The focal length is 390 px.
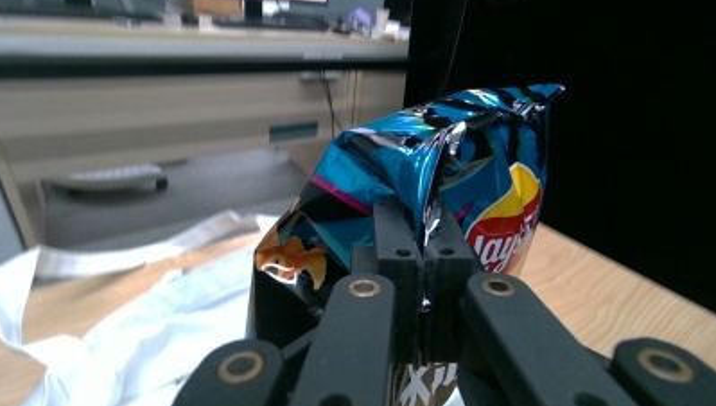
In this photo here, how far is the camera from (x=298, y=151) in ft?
6.880

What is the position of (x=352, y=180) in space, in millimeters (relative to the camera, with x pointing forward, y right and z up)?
(132, -2, 8)

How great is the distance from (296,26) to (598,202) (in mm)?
1339

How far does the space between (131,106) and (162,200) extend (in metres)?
0.598

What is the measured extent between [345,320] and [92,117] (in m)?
1.390

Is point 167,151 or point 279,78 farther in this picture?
point 279,78

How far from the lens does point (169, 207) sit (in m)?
1.668

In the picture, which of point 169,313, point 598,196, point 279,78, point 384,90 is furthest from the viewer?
point 384,90

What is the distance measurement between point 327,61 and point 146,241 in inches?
36.90

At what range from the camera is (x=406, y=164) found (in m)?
0.110

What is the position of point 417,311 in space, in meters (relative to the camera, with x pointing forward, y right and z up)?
(0.084, 0.013, -0.023)

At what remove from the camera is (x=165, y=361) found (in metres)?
0.298

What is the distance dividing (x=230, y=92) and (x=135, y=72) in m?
0.299

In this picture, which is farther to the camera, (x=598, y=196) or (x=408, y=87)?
(x=408, y=87)

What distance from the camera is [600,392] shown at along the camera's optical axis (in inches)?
1.90

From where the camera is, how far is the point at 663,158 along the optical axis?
41.91 inches

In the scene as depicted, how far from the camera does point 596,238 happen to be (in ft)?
4.122

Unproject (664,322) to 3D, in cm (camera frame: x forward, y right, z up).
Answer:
(43.0, 34.8, -13.5)

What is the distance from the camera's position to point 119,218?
61.61 inches

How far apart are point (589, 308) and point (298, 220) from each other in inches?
16.92

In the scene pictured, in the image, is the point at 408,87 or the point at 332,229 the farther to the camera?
the point at 408,87

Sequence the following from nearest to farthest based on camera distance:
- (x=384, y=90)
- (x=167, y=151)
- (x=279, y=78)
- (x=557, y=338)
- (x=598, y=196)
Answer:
(x=557, y=338) → (x=598, y=196) → (x=167, y=151) → (x=279, y=78) → (x=384, y=90)

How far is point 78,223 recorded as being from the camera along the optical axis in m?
1.510
